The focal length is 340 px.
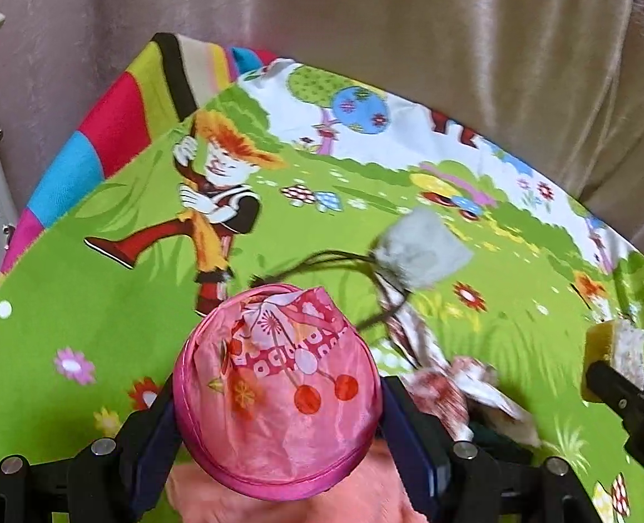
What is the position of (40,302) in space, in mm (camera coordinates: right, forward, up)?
(-159, 145, -20)

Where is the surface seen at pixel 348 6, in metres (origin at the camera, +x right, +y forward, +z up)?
(0.051, 0.406, 0.380)

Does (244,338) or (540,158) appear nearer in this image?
(244,338)

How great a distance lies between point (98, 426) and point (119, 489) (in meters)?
0.11

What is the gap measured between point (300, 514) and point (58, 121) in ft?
1.95

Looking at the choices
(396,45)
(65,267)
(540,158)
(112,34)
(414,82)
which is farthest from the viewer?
(540,158)

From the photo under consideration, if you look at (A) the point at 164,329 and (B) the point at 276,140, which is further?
(B) the point at 276,140

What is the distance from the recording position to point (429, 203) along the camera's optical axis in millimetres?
432

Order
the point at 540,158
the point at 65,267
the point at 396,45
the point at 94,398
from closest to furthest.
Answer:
the point at 94,398 → the point at 65,267 → the point at 396,45 → the point at 540,158

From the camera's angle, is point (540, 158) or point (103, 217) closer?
point (103, 217)

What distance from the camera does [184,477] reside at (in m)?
0.12

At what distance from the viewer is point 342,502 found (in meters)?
0.15

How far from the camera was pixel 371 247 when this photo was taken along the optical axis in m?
0.33

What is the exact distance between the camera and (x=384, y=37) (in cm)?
44.1

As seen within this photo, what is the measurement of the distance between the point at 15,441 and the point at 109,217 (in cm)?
16.6

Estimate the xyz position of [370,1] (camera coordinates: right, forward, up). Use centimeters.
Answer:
(8.3, 39.3, 38.0)

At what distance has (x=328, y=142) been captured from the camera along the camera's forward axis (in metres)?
0.47

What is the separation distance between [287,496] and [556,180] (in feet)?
2.43

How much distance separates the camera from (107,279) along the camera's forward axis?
0.19 metres

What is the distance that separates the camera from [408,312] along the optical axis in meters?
0.27

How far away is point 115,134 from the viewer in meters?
0.21

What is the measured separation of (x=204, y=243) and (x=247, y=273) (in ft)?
0.15

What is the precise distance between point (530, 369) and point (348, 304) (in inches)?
7.68
